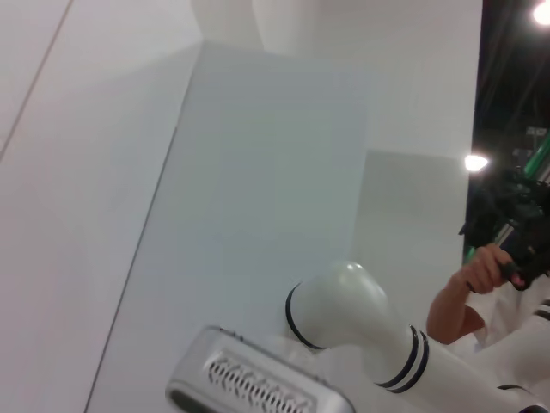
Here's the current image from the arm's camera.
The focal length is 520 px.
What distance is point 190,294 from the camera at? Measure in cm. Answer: 95.1 centimetres
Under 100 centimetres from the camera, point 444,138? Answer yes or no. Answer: No
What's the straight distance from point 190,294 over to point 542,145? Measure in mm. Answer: 3731 millimetres
